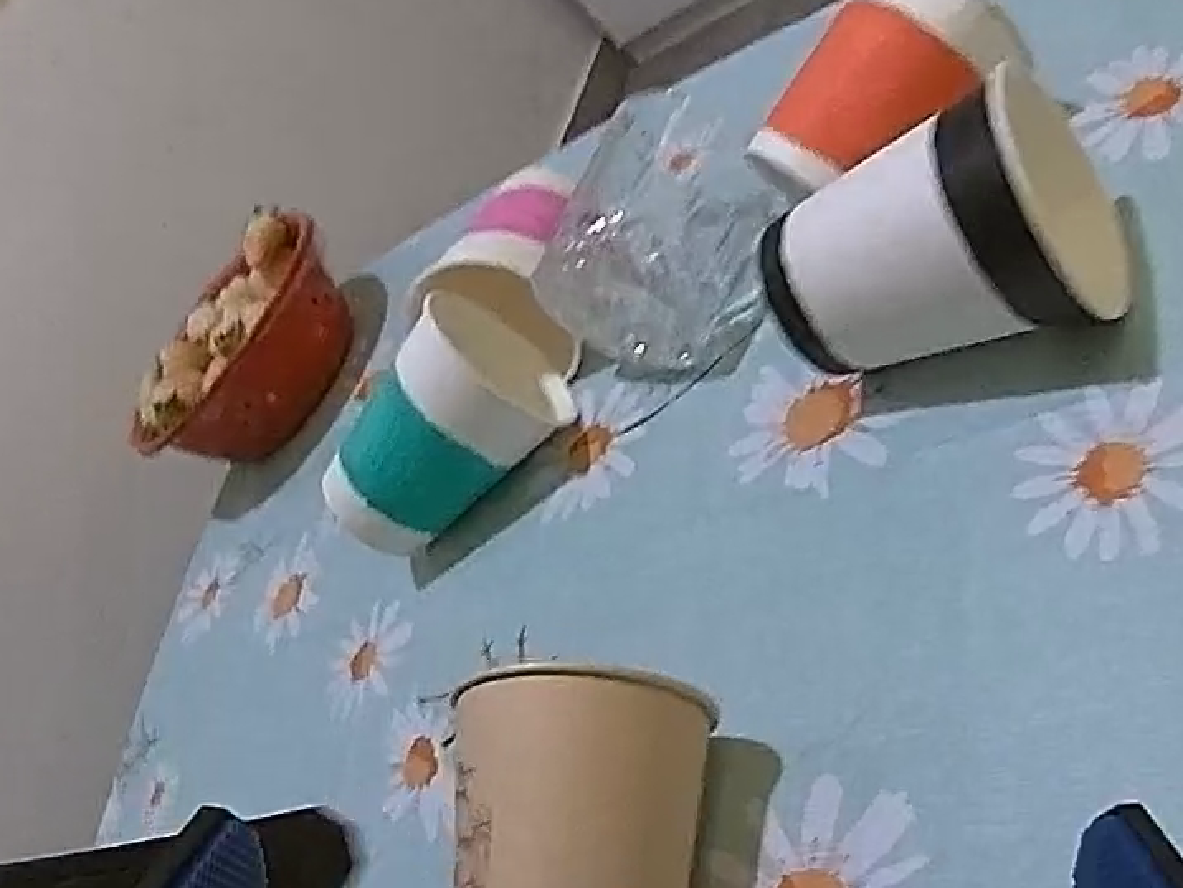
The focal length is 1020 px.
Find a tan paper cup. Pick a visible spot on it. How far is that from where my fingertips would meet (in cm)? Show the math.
Where the fingertips would meet: at (671, 823), depth: about 12.9 cm
Tan paper cup: at (577, 768), depth: about 22.9 cm
Forward = object depth - fingertip depth = 22.9 - 12.9 = 10.0 cm
Right of the fingertips: about -2.1 cm
Down from the fingertips: about 1.5 cm
Straight-line distance = sqrt(forward^2 + right^2 + down^2) = sqrt(10.0^2 + (-2.1)^2 + 1.5^2) = 10.3 cm
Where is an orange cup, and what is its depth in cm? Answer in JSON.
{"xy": [917, 35], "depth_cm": 29.5}
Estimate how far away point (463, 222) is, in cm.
59.9
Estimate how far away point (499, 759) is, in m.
0.233
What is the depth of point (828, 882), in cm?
23.5
